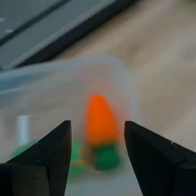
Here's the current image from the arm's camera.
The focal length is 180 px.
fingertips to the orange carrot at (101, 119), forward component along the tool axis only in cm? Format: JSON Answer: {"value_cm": 8.5}
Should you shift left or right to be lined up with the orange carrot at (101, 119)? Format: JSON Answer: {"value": "right"}
